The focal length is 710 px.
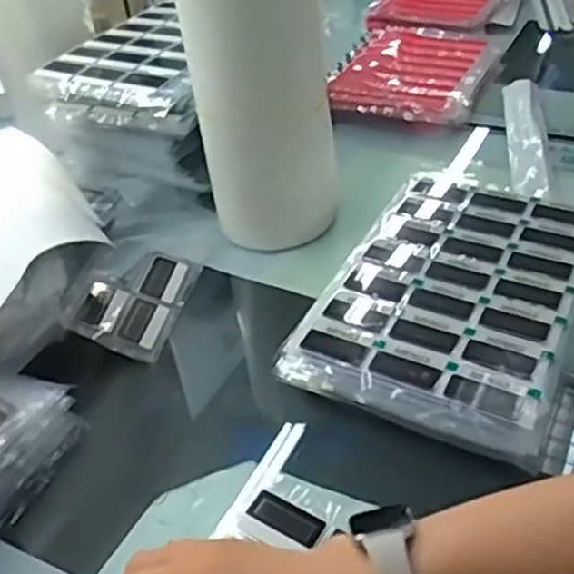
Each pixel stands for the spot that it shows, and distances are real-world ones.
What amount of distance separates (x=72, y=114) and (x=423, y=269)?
41.9 cm

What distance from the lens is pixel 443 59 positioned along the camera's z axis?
100.2 centimetres

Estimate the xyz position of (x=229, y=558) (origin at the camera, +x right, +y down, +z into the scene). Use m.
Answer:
(-0.034, 0.156, 0.429)

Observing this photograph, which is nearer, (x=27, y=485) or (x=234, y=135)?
(x=27, y=485)

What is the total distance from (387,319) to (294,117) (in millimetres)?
237

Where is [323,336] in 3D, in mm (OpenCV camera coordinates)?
(31, 40, 599)

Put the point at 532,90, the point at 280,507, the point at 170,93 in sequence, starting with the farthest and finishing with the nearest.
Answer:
the point at 532,90, the point at 170,93, the point at 280,507

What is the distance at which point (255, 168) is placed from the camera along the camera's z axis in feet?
2.362

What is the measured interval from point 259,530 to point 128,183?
1.523 feet

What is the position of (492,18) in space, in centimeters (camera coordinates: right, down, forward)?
(35.7, -46.5, 118.9)

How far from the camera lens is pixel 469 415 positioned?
21.11 inches

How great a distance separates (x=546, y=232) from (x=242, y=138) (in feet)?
1.013

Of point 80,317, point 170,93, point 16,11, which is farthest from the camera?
point 16,11

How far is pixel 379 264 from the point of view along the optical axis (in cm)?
65.9

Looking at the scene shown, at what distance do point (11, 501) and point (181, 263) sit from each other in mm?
279

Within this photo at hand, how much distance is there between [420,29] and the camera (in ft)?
3.620

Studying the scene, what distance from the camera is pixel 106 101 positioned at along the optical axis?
0.734m

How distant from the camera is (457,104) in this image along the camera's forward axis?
2.920 feet

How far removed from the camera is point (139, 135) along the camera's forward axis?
0.751 metres

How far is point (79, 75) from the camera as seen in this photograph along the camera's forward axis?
2.514 feet

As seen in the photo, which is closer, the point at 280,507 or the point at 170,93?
the point at 280,507

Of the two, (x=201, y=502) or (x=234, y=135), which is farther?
(x=234, y=135)

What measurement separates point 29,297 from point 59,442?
0.123 metres
